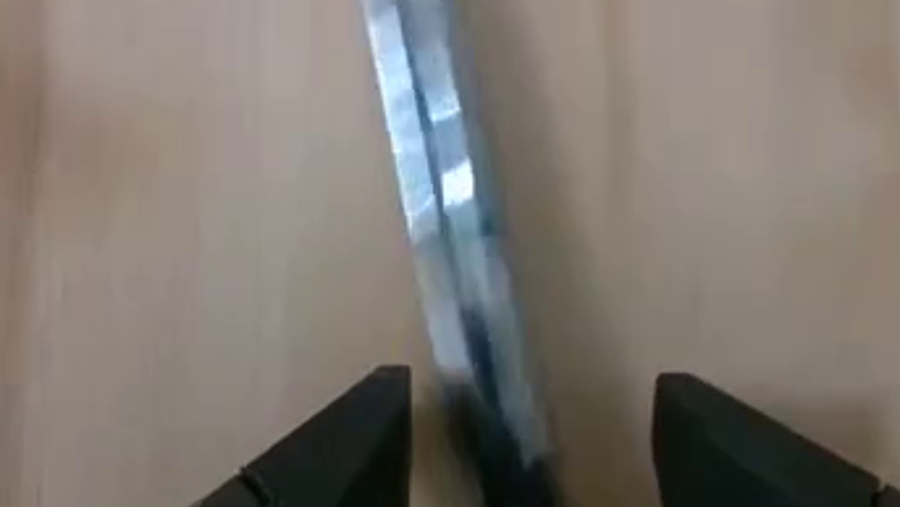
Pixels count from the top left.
* **the silver knife @ 434,227 vert. offset from the gripper's centerline, wrist cam:** Up by 2.2 cm.
* **forward TCP travel left to the silver knife @ 434,227:** 1.3 cm.
* **lateral correction for the silver knife @ 434,227:** Left by 1.4 cm.
